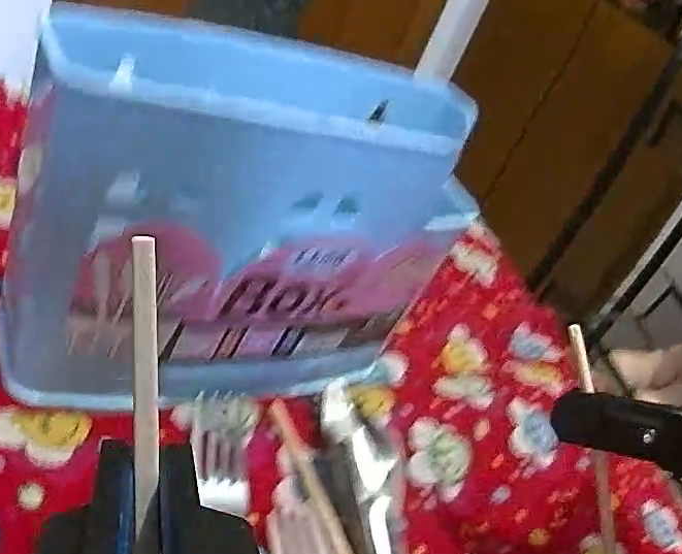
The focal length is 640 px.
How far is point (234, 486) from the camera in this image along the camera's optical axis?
0.763ft

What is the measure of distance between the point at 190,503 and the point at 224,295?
0.134 m

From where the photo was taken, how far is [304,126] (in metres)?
0.192

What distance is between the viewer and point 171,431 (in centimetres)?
23.8

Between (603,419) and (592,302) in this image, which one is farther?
(592,302)

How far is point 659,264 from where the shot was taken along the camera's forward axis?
72.7cm

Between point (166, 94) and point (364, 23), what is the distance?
138.8 centimetres

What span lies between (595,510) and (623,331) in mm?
475

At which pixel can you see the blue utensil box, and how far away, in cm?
[229, 215], 20.4 cm

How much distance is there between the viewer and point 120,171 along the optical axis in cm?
17.8

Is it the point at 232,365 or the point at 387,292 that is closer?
the point at 232,365

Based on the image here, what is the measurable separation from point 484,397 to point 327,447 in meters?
0.111

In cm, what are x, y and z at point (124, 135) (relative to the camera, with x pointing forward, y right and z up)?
(17.0, -6.0, 4.1)

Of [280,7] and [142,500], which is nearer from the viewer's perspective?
[142,500]

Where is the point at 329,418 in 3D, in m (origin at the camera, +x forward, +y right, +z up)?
(0.265, -0.003, -0.059)

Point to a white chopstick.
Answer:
[143,352]

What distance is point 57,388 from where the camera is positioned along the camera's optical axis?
0.233 m

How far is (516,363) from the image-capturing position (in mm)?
411

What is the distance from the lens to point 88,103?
0.160 m
